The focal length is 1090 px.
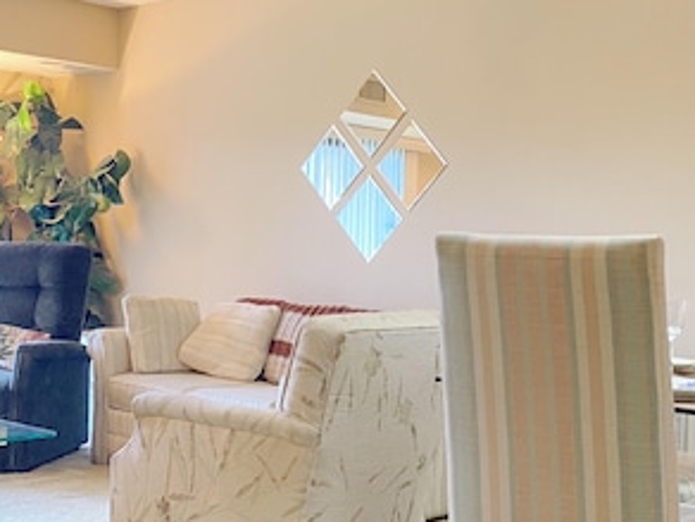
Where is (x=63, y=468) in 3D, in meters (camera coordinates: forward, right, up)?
(5.20, -1.33, -0.97)

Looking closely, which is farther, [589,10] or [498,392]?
[589,10]

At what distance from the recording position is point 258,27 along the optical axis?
5922 mm

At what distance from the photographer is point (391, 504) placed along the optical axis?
11.0ft

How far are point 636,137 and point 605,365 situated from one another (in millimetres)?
2809

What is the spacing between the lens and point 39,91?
6576 millimetres

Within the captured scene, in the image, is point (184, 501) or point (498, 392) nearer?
point (498, 392)

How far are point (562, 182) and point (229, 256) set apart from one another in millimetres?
2136

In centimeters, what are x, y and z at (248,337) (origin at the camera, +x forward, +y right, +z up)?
(529, -47, -36)

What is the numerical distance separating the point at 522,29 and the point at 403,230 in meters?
1.11

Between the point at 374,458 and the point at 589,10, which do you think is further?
the point at 589,10

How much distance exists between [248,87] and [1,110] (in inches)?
63.7

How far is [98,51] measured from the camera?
6.62 metres

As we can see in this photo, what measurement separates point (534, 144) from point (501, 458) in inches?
116

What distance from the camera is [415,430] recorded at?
3385mm

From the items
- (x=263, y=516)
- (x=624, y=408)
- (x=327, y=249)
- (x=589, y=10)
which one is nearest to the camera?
(x=624, y=408)

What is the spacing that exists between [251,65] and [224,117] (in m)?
0.34

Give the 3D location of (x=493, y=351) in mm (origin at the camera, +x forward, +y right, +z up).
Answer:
(1962, 263, -162)

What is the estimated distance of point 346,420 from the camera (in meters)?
3.10

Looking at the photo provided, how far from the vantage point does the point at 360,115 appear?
5462mm

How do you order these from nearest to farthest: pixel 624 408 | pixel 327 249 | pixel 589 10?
pixel 624 408
pixel 589 10
pixel 327 249

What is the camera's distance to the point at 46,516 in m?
4.25

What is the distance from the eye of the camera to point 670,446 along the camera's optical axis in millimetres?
1803
